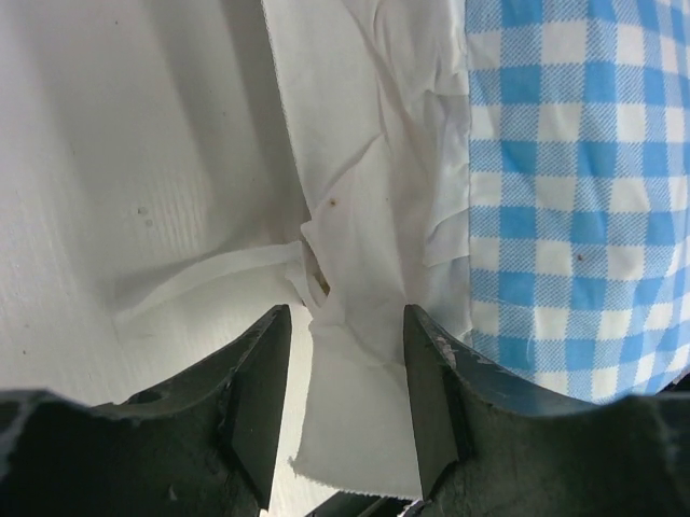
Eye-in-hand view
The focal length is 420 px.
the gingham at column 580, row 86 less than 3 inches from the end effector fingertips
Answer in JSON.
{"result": false}
